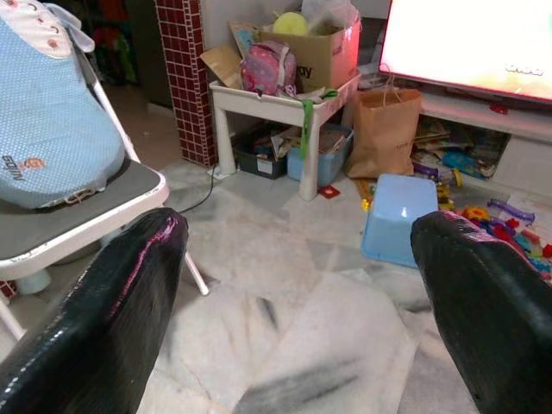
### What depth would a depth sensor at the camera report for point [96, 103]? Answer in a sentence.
Point [96, 103] is at a depth of 32.7 inches.

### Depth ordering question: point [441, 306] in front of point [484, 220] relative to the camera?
yes

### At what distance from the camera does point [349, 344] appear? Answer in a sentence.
Point [349, 344] has a depth from the camera of 36.3 inches.

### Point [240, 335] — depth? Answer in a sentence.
Point [240, 335] has a depth from the camera of 37.0 inches.

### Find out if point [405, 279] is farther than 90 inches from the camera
no

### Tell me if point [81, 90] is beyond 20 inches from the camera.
yes

